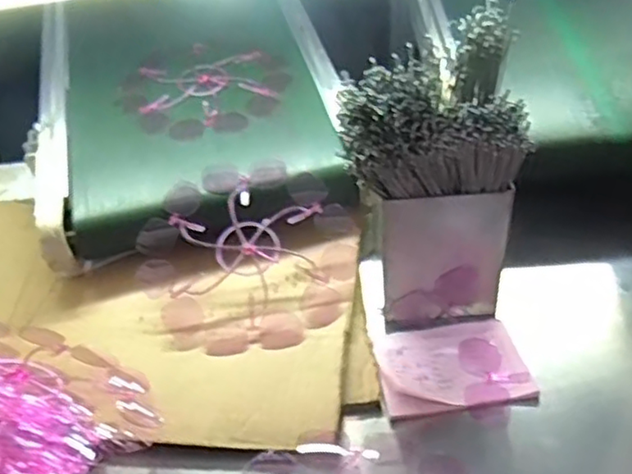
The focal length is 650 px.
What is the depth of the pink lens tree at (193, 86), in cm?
107.1
